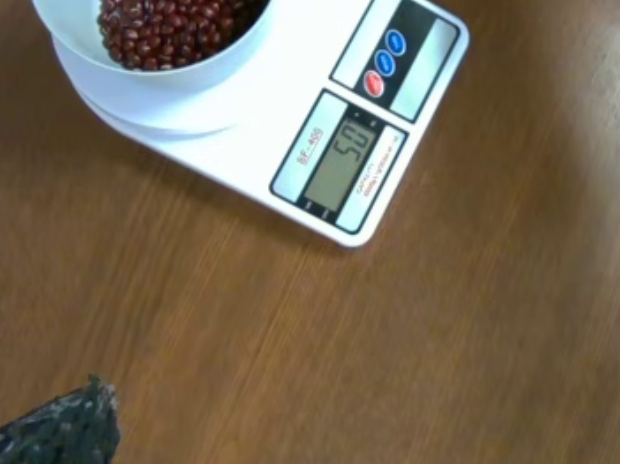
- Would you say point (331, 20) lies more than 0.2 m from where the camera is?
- yes
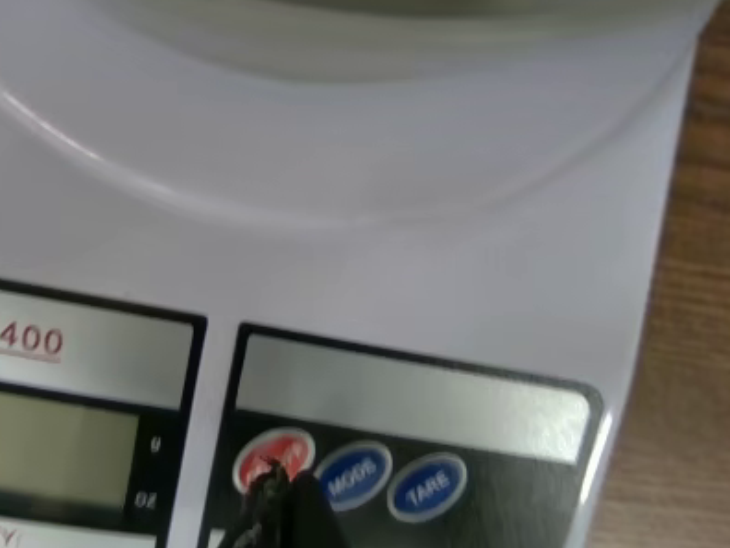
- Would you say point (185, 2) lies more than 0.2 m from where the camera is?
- no
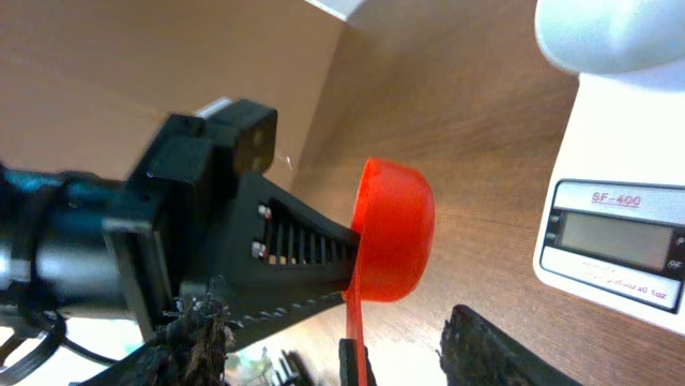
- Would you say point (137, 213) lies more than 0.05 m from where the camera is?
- yes
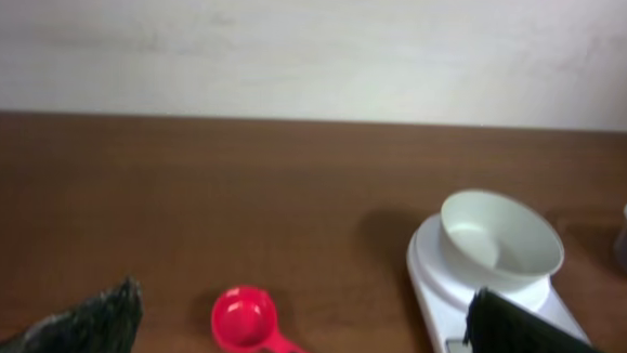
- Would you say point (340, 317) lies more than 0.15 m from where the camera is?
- yes
